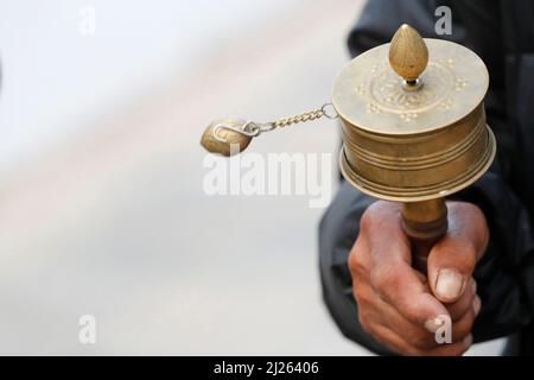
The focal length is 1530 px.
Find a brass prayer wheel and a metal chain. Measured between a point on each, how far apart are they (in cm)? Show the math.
Brass prayer wheel: pixel (400, 127), depth ≈ 85.5 cm
Metal chain: pixel (277, 124), depth ≈ 91.1 cm
Difference in the image plane ≈ 6.9 cm
Depth difference = 91.1 - 85.5 = 5.6 cm
Straight-line distance = sqrt(difference in the image plane^2 + depth difference^2) = sqrt(6.9^2 + 5.6^2) = 8.9 cm
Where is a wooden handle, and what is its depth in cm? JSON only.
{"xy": [424, 228], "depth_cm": 94.0}
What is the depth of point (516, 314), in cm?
112.0
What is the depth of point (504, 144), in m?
1.14
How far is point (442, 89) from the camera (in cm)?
87.0
